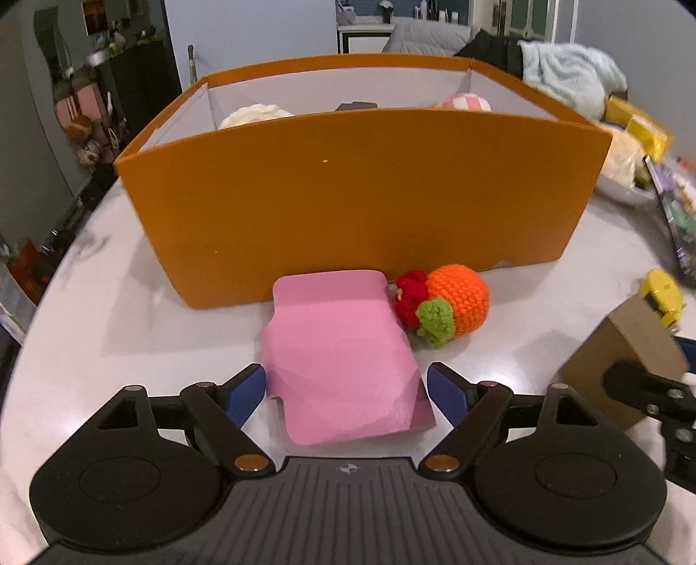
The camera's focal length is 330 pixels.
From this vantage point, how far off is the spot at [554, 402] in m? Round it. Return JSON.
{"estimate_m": 0.08}

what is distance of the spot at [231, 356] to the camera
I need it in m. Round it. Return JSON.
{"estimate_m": 0.18}

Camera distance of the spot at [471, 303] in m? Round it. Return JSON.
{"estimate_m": 0.16}

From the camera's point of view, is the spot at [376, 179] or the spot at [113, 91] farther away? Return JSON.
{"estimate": "spot at [113, 91]"}

